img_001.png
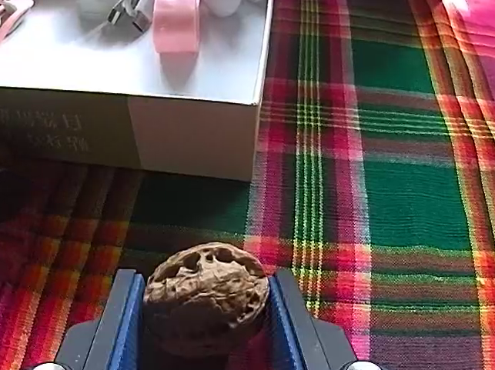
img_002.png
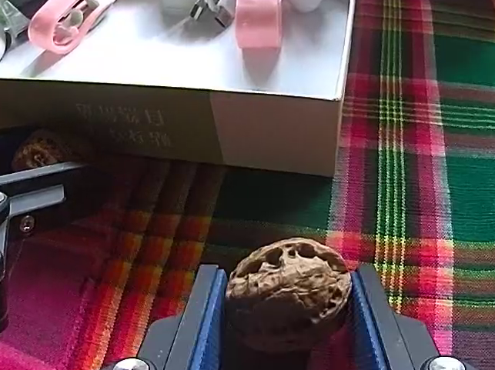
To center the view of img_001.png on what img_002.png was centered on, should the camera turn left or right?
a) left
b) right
a
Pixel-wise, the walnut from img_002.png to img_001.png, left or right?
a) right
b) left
b
